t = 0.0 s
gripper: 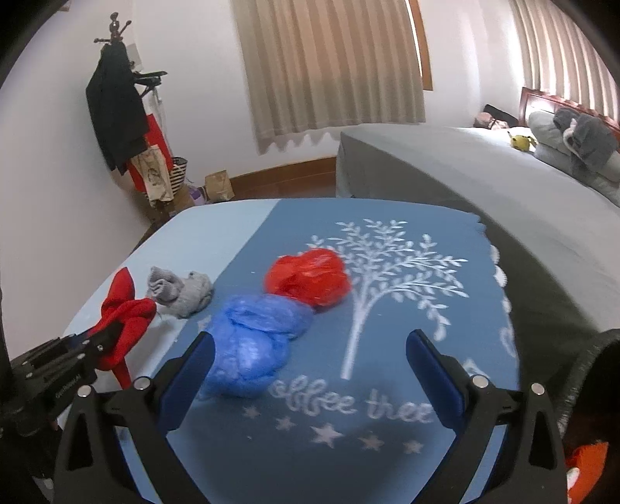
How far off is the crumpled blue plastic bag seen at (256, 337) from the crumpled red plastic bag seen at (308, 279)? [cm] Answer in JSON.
{"value_cm": 5.9}
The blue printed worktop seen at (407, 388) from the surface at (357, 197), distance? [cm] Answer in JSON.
{"value_cm": 142.6}
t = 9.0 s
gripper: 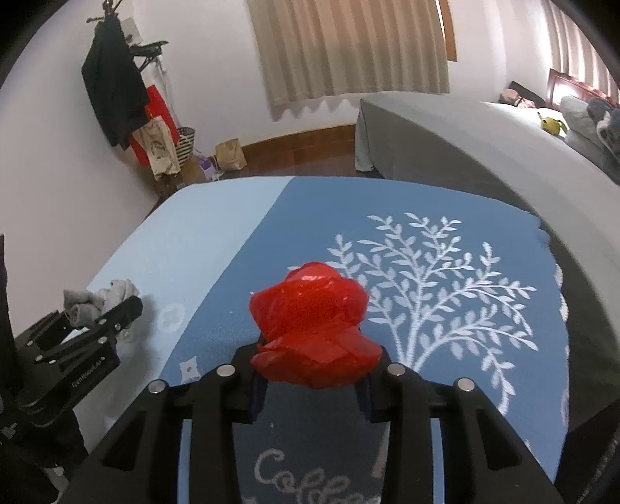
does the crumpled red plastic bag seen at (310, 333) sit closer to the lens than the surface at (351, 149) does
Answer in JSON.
{"value": true}
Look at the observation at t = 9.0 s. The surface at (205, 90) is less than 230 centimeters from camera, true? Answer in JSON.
{"value": true}
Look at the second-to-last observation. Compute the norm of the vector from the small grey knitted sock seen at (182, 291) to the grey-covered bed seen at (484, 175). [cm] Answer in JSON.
{"value_cm": 80.9}
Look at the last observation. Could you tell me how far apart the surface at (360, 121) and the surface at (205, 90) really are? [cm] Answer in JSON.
{"value_cm": 126.4}
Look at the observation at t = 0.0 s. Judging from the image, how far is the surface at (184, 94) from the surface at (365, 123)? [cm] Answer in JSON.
{"value_cm": 160.0}
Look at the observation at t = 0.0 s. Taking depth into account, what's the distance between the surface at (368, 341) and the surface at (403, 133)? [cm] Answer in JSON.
{"value_cm": 125.8}
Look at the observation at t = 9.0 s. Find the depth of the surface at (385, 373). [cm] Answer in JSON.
{"value_cm": 7.5}
